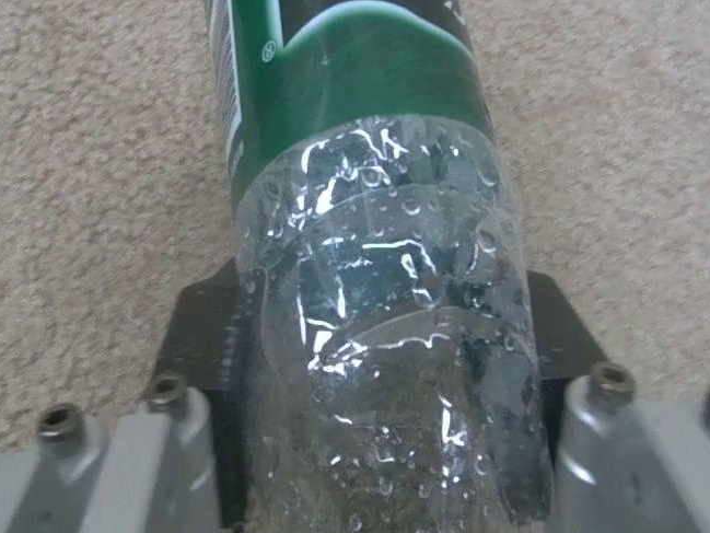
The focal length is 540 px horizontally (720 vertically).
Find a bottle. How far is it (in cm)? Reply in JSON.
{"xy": [382, 236], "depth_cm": 9.2}
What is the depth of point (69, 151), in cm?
14.6
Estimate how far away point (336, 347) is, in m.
0.09
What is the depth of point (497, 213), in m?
0.10
